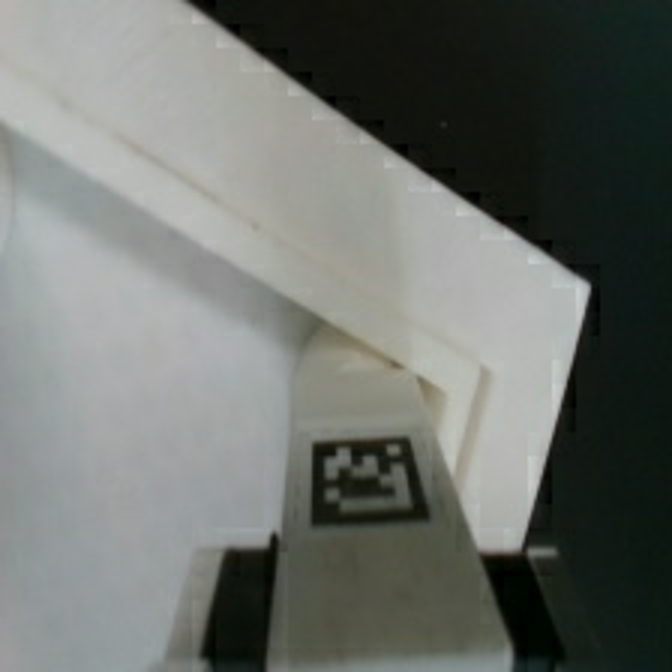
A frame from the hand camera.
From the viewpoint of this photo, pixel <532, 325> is 12.5 centimeters away.
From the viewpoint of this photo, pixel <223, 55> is 10.5 centimeters away.
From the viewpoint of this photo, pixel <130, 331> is 14.0 centimeters away.
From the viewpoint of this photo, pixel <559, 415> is 15.9 centimeters away.
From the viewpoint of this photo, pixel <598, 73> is 14.2 centimeters away.
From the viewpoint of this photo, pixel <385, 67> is 13.6 centimeters away.
